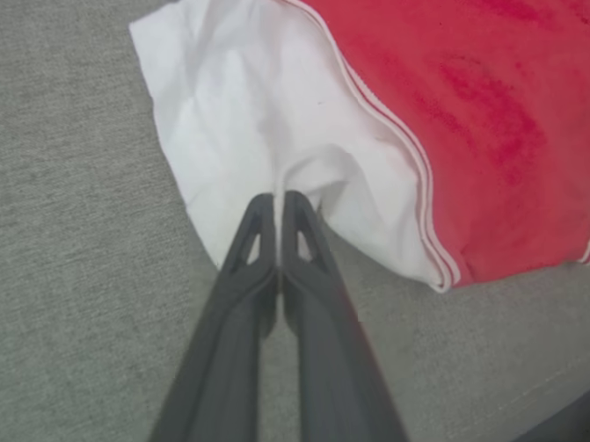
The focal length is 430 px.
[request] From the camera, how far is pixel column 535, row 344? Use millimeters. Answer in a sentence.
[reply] In camera coordinates, pixel column 535, row 344 has a depth of 177 mm.
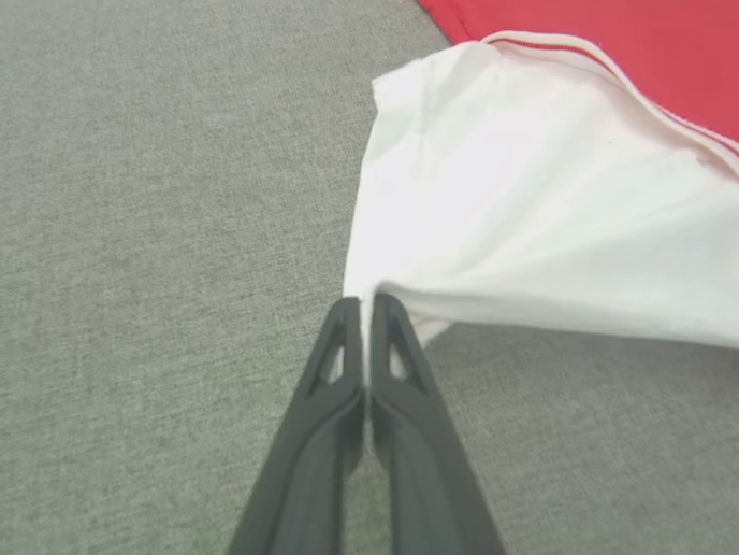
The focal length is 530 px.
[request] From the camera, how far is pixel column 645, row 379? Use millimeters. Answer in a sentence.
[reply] In camera coordinates, pixel column 645, row 379 has a depth of 151 mm.
